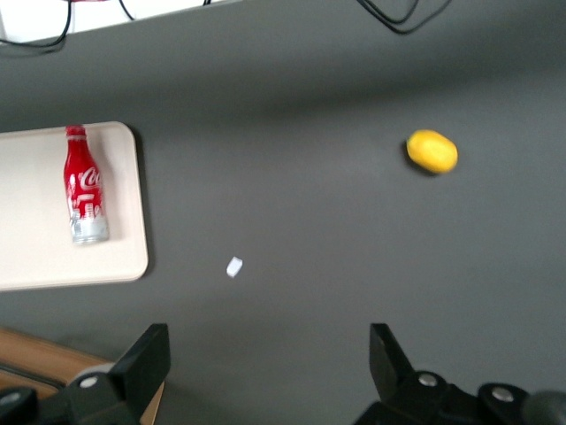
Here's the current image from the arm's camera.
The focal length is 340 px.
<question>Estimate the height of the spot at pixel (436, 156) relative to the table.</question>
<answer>49 mm.</answer>
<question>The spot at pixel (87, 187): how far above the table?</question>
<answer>31 mm.</answer>
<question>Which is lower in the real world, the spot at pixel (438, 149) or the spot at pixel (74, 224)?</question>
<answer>The spot at pixel (74, 224).</answer>
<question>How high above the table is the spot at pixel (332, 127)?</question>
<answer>0 mm.</answer>
